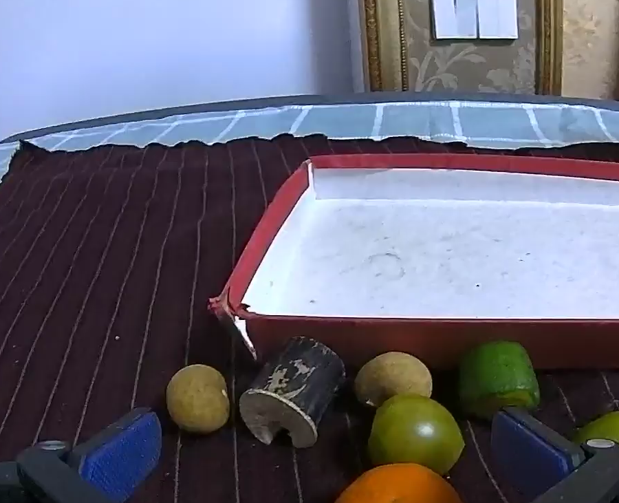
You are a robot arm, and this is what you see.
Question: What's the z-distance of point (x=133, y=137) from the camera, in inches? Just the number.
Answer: 25.0

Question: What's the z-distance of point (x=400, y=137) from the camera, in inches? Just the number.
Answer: 18.9

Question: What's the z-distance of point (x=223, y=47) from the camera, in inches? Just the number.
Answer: 36.4

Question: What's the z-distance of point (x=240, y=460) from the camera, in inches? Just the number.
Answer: 7.6

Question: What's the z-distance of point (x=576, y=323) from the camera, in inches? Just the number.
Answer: 7.5

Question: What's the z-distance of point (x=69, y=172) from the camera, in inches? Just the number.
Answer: 20.8

